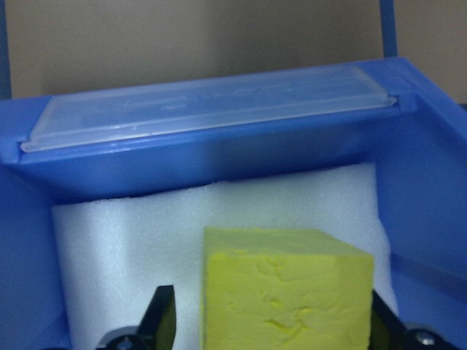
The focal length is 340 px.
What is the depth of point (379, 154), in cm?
18.0
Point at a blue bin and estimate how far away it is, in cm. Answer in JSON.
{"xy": [197, 133], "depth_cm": 14.3}
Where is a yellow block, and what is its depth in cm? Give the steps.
Pixel: (284, 289)
Edges: (204, 288), (371, 292)
Size in pixels = √((371 − 204)² + (292 − 288)²) = 167 px
True size ≈ 6.0 cm
Depth = focal length × true size / size in pixels = 340 × 6.0 / 167 = 12.2 cm
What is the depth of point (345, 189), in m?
0.18
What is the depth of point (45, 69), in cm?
20.2
